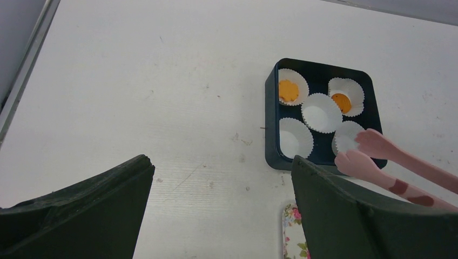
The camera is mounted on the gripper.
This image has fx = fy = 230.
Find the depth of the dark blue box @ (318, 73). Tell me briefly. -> That's 438 millimetres.
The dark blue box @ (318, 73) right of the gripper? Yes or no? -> yes
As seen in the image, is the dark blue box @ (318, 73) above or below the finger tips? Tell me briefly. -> The dark blue box @ (318, 73) appears above the finger tips in the image.
